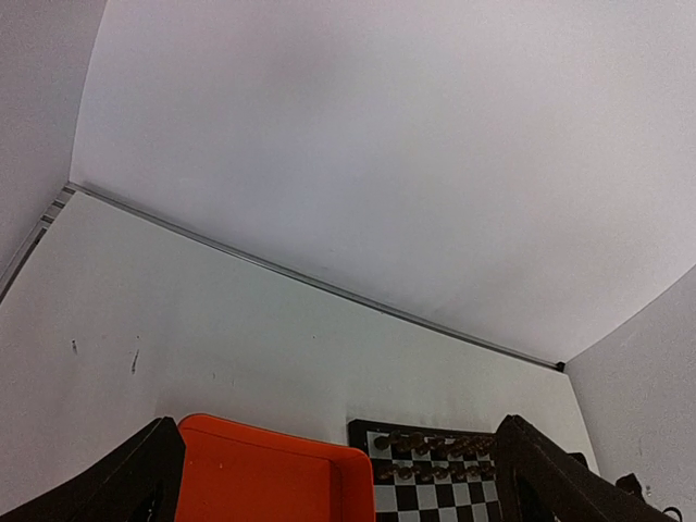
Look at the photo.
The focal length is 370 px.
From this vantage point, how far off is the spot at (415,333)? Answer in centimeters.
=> 58.2
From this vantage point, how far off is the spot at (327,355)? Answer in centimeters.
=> 45.5
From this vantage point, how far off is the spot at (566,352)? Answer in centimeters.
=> 81.5
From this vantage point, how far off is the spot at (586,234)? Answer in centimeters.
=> 52.1
